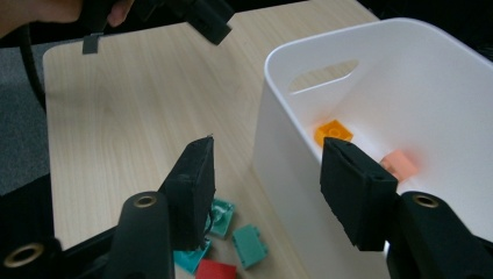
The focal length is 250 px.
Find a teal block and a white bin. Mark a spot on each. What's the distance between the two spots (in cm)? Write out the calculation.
Teal block: at (252, 250), depth ≈ 21.9 cm
White bin: at (412, 101), depth ≈ 26.3 cm
Difference across the image ≈ 21.7 cm
Depth difference = 26.3 - 21.9 = 4.4 cm
Straight-line distance = sqrt(difference across the image^2 + depth difference^2) = sqrt(21.7^2 + 4.4^2) = 22.1 cm
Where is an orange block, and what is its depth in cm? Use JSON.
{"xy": [395, 163], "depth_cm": 27.6}
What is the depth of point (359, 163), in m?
0.076
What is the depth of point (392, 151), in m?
0.283
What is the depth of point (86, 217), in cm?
25.2
